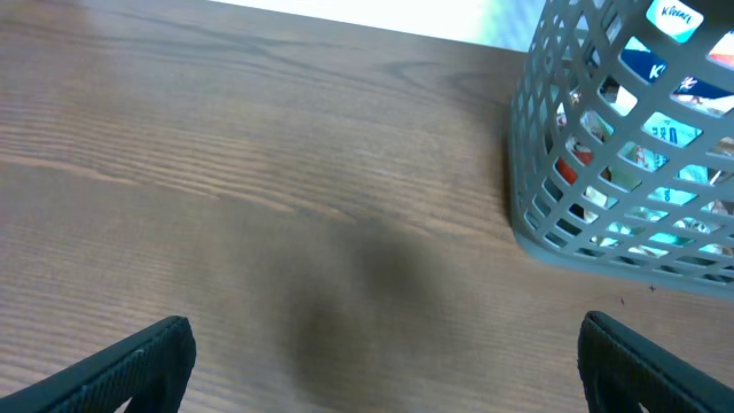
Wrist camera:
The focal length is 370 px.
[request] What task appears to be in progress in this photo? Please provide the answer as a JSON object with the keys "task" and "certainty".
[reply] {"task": "The gripper appears to be open over a bare area of the wooden surface, possibly approaching to handle the basket or its contents", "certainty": "low"}
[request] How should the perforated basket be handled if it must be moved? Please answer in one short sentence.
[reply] It should be held firmly by its rim and kept level so that its contents do not spill.
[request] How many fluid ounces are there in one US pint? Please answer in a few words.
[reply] 16 US fluid ounces.
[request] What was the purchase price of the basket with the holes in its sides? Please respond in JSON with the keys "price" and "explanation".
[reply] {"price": null, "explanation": "The price of the basket cannot be determined from the photo."}
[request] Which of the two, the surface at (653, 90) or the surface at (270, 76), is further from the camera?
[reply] the surface at (270, 76)
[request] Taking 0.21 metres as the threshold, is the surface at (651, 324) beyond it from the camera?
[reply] yes
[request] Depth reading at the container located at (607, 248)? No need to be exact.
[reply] 0.29 metres
